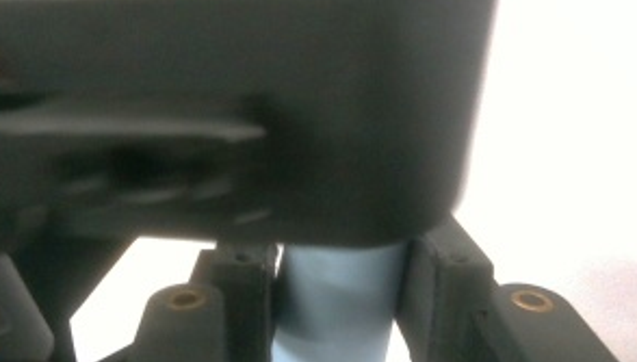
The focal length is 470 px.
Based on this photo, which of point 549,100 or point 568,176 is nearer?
point 568,176

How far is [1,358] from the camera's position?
0.112m

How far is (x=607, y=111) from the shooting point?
17.0 cm

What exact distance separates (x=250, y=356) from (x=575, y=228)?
0.384ft

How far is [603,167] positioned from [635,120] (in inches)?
0.78

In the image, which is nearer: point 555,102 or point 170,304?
point 170,304

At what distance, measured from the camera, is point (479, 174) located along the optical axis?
0.191 metres

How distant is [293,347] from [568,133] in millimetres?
138

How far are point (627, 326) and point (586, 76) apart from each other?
10.2cm

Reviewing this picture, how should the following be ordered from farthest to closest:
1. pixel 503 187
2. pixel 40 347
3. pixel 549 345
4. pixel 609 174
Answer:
pixel 503 187 → pixel 609 174 → pixel 40 347 → pixel 549 345

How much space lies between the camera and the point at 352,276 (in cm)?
8.1

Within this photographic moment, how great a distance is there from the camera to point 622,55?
181 millimetres

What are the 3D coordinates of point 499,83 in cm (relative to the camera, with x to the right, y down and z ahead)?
(8.1, -4.4, 21.9)

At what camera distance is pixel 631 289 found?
0.127 m

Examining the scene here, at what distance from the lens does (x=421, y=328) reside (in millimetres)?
79

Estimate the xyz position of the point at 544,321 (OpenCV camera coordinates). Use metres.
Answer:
(0.031, 0.019, 0.066)

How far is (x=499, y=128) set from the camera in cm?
20.0

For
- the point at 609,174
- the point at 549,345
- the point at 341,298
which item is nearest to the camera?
the point at 549,345

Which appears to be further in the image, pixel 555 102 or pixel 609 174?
pixel 555 102

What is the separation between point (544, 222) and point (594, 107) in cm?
5.0

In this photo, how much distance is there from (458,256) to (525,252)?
0.094 meters

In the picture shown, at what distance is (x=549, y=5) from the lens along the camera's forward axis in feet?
0.759

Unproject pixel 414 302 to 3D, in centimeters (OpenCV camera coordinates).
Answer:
(1.6, 2.1, 8.2)
